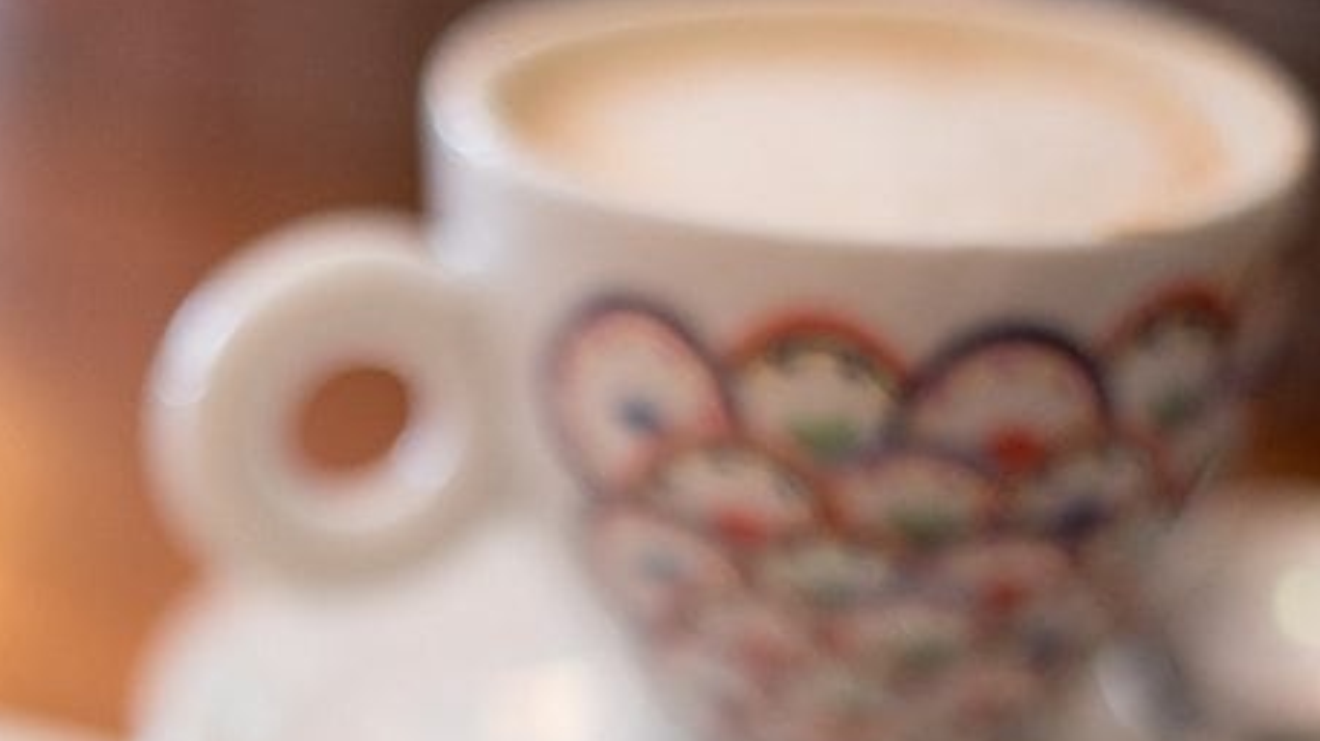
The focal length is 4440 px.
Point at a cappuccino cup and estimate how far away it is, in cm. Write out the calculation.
Pixel: (783, 334)
Edge pixels: (146, 409), (1280, 279)
Apparent size = sqrt((1280 - 146)**2 + (409 - 279)**2) = 1141 px
Real size ~ 10.6 cm
Depth = focal length * real size / apparent size = 4440 * 10.6 / 1141 = 41.2 cm
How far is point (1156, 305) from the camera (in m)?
0.393
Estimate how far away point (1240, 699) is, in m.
0.438
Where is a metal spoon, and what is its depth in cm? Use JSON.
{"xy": [1246, 687], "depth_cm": 43.9}
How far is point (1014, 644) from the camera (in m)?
0.410
